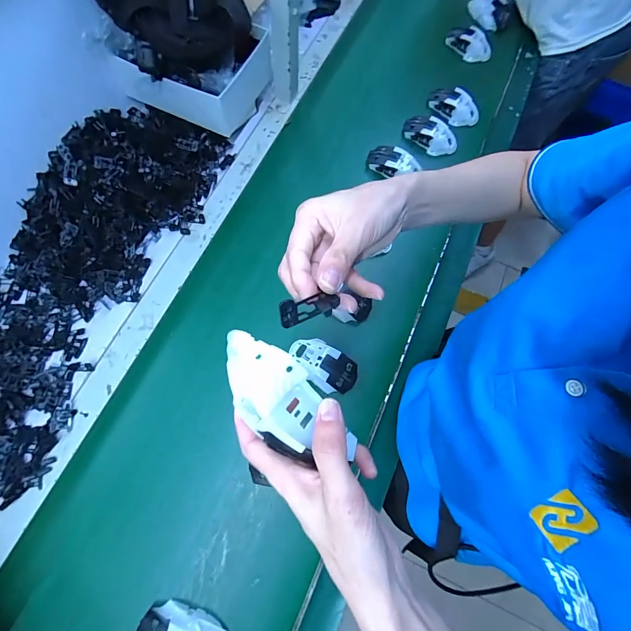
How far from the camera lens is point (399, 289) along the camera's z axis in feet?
2.07

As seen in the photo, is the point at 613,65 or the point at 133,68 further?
the point at 613,65

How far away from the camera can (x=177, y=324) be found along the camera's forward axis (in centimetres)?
60.9

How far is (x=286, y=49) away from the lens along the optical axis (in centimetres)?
64.5

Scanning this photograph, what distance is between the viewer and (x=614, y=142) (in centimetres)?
26.6

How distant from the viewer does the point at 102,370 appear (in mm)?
568

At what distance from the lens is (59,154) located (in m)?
0.58

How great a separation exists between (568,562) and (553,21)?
39.61 inches

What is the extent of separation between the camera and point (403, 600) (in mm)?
206

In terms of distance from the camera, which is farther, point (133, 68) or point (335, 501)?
point (133, 68)

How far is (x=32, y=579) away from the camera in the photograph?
0.49 m

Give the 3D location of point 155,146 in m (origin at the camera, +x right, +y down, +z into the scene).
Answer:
(-0.306, -0.323, 0.654)

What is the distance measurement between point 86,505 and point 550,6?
1.28 metres

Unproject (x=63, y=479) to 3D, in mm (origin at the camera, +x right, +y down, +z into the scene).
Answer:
(-381, 248, 525)

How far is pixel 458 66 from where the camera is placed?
79.8 cm

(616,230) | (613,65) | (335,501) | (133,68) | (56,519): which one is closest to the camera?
(335,501)

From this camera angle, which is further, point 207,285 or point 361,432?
point 207,285

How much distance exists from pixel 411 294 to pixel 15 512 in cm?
69.8

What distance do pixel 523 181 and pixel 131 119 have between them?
68.4 cm

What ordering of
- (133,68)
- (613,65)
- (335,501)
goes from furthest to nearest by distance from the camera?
(613,65) → (133,68) → (335,501)

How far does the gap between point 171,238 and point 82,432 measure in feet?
1.16

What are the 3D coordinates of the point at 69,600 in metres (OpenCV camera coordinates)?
(-0.349, 0.404, 0.497)

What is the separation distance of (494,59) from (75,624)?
1296mm
